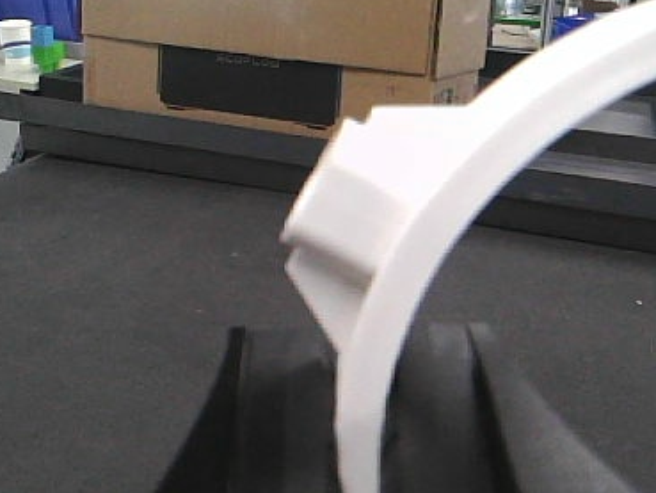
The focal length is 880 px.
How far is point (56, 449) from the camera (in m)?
0.617
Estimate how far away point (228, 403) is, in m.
0.093
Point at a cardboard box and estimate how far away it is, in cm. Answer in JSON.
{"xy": [272, 38], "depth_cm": 102.0}
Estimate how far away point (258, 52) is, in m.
1.029
